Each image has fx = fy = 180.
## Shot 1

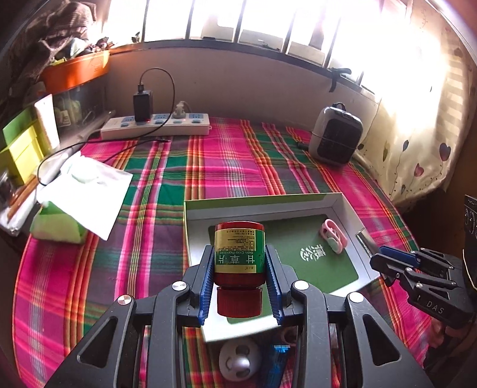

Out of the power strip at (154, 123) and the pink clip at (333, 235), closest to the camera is the pink clip.
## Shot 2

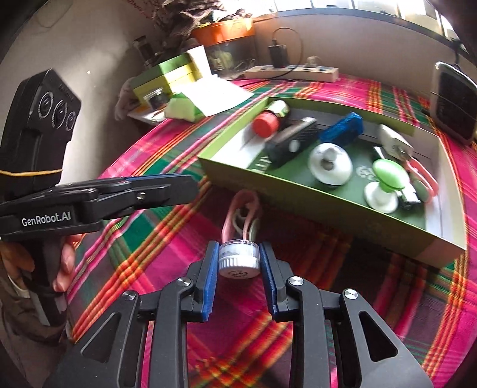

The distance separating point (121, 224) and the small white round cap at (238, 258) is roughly 0.173 meters.
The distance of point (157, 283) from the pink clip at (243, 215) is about 0.095 meters.
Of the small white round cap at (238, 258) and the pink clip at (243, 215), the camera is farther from the pink clip.
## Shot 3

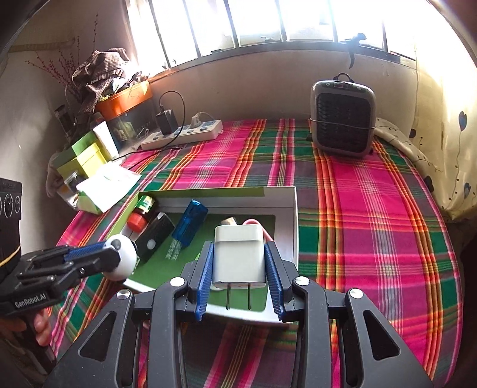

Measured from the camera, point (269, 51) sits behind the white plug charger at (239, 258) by 0.263 meters.
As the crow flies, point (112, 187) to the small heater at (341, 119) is 0.470 meters.
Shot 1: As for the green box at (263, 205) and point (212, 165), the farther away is point (212, 165).
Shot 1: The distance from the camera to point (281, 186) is 0.310 meters.
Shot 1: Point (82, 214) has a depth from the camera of 0.152 meters.
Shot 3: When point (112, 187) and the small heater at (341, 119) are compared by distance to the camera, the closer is the small heater at (341, 119).
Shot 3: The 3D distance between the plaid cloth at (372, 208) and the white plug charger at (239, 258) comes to 0.204 meters.
